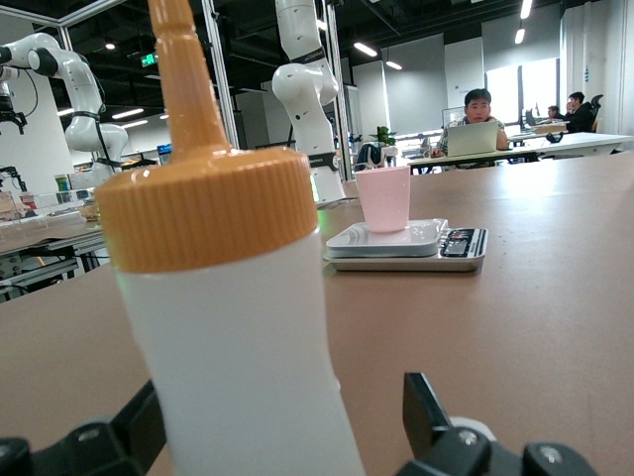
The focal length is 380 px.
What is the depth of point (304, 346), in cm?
9.2
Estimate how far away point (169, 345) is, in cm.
8.2
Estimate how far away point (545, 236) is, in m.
0.536
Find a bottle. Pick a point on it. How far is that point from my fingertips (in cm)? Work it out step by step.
Where the fingertips would meet: at (294, 379), depth ≈ 16.4 cm
Bottle: at (238, 327), depth ≈ 8.1 cm
Ahead = object depth − fingertip depth = 8.1 − 16.4 = -8.3 cm
Right of the fingertips ≈ -0.6 cm
Down from the fingertips ≈ -4.1 cm
Straight-line distance = √(ahead² + right² + down²) = √((-8.3)² + (-0.6)² + (-4.1)²) = 9.3 cm
